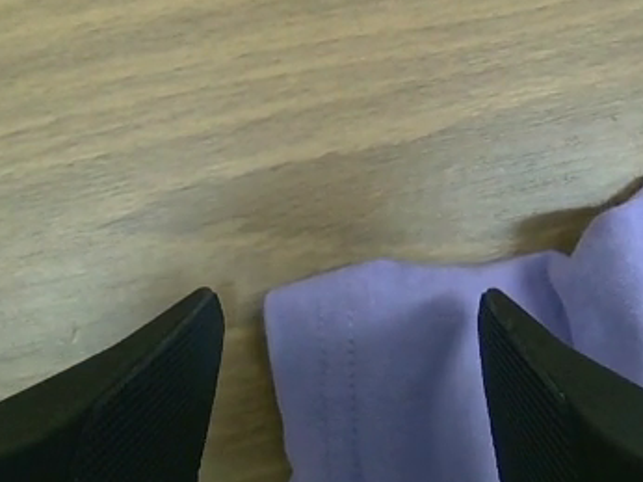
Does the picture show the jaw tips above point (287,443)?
Yes.
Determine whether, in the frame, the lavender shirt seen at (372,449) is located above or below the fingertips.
Below.
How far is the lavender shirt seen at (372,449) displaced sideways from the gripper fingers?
Right by 0.5 cm.
